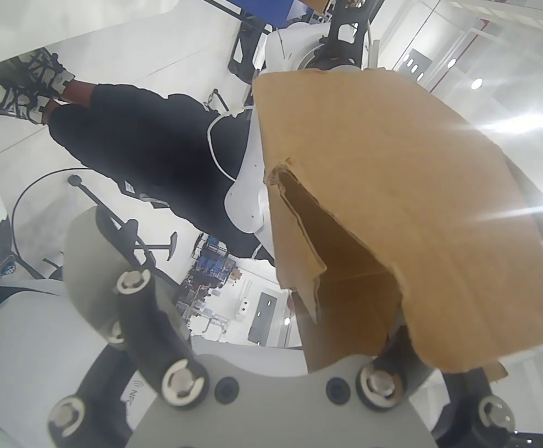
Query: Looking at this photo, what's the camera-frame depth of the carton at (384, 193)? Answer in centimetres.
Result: Roughly 7.6 cm.
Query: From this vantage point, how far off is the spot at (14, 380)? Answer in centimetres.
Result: Roughly 32.0 cm.
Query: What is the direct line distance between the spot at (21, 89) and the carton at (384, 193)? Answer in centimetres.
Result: Roughly 119.8 cm.
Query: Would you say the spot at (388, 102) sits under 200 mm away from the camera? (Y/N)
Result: Y.
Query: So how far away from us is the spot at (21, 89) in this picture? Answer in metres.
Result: Roughly 0.808 m.
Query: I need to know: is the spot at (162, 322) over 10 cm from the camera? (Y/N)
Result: N.
